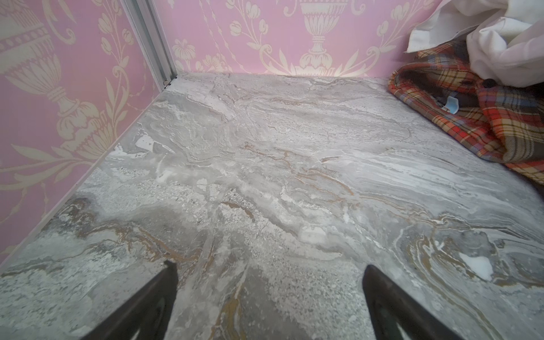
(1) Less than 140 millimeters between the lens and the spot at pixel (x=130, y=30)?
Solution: no
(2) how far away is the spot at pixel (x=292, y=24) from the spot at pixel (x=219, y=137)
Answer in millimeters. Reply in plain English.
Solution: The vector from the spot at pixel (x=219, y=137) to the spot at pixel (x=292, y=24) has a length of 253 millimeters.
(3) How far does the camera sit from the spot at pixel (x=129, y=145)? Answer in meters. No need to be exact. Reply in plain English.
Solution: In this image, the depth of the spot at pixel (x=129, y=145) is roughly 0.25 meters.
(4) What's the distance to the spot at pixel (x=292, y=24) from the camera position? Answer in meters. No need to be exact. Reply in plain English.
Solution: The distance between the lens and the spot at pixel (x=292, y=24) is 0.35 meters.
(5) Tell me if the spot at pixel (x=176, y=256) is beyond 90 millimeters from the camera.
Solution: yes
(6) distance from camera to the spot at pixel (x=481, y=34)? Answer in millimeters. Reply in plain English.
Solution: The spot at pixel (x=481, y=34) appears at a camera distance of 237 millimeters.
